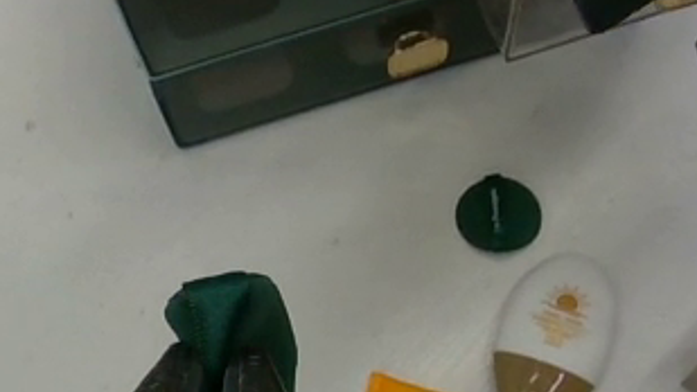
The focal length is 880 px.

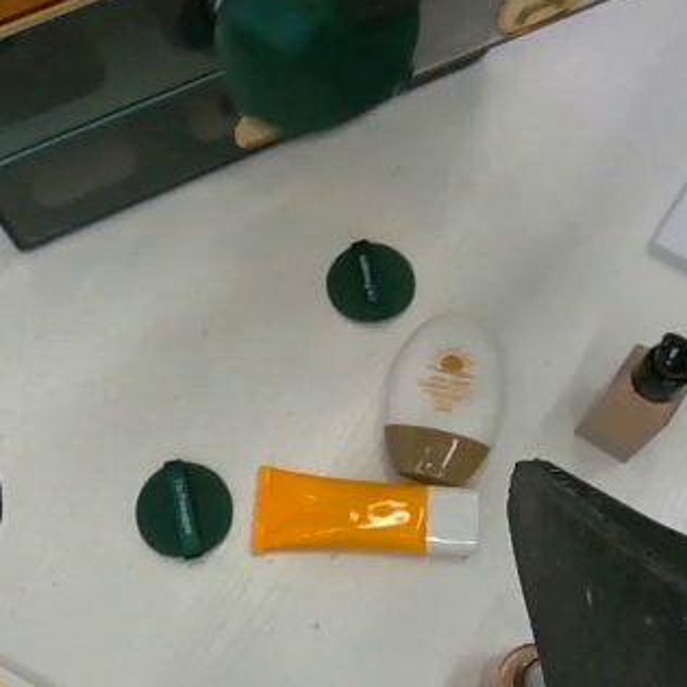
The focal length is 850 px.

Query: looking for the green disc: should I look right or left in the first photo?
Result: right
